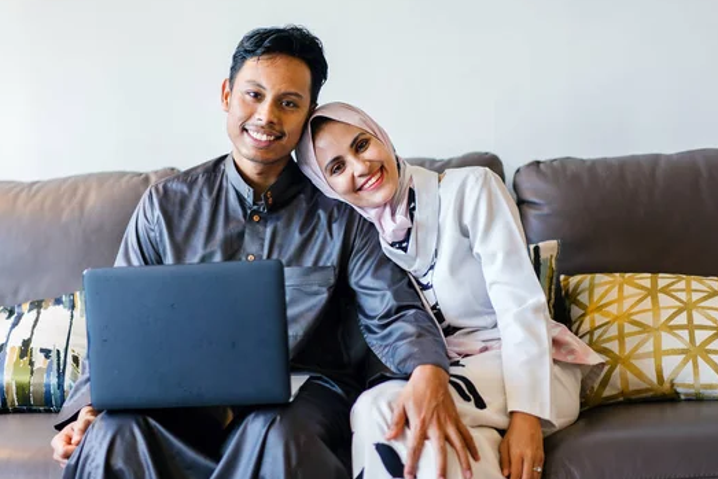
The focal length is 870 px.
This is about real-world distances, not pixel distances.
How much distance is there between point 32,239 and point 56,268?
10 cm

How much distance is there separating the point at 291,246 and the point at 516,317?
18.0 inches

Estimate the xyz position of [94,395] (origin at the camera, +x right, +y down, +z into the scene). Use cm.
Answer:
(-41, 24, 135)

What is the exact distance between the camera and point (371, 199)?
1666 mm

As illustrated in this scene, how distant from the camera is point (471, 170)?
1670mm

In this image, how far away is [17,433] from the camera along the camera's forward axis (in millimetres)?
1639

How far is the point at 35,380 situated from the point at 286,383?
734mm

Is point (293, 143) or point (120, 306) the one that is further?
point (293, 143)

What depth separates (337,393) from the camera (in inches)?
62.6

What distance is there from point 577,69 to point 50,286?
1412 millimetres

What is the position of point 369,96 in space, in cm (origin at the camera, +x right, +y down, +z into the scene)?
(3, -38, 230)

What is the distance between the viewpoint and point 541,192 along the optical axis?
201 centimetres

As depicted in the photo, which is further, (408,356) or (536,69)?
(536,69)

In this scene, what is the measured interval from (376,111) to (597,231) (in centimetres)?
67

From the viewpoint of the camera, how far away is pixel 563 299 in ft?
6.14

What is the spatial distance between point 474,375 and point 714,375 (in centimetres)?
49

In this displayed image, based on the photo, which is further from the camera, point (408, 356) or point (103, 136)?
point (103, 136)

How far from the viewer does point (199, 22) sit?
2322mm

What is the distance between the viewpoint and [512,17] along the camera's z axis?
7.39 ft

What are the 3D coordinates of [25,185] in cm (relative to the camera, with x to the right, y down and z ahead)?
(-83, -13, 215)

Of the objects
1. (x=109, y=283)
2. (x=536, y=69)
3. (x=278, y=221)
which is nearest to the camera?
(x=109, y=283)

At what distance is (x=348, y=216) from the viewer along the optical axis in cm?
173

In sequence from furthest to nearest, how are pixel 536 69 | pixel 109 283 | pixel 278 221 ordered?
pixel 536 69, pixel 278 221, pixel 109 283
